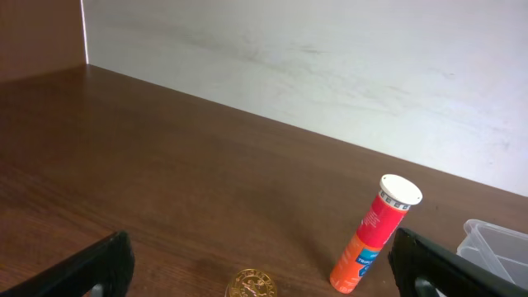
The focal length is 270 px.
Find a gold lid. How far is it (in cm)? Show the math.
Location: (252, 284)
Opposite edges: (229, 282), (273, 282)
Size in pixels = 273 - 229 = 44 px
Physical size ≈ 4.4 cm
Distance from the camera = focal length · physical size / size in pixels = 270 · 4.4 / 44 = 27.0 cm
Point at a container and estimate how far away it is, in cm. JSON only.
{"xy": [505, 247], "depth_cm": 27.6}
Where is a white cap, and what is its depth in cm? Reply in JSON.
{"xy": [400, 189], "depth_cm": 21.4}
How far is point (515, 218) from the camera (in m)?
0.496
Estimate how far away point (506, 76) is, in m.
0.499
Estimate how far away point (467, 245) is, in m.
0.250
